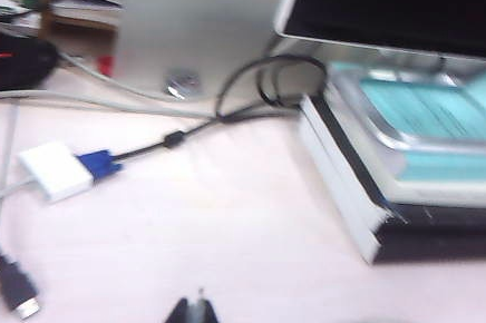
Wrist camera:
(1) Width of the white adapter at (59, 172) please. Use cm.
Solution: 4.0 cm
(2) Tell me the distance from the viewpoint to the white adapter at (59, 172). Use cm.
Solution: 44.9 cm
